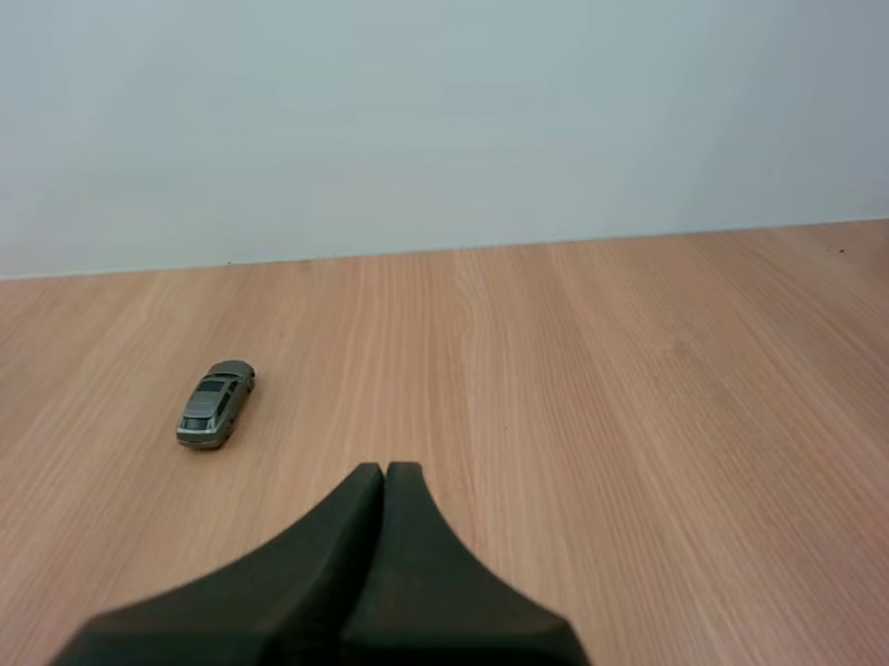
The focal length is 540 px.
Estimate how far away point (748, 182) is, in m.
0.461
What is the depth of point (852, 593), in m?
0.216
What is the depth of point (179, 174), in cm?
43.6
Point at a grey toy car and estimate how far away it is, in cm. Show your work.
Position in the image: (209, 419)
Opposite edges: (192, 392), (237, 414)
Apparent span = √((237 − 192)² + (414 − 392)²) = 50 px
Actual span ≈ 2.8 cm
Distance from the camera = focal length × actual span ÷ apparent span = 540 × 2.8 ÷ 50 = 30.2 cm
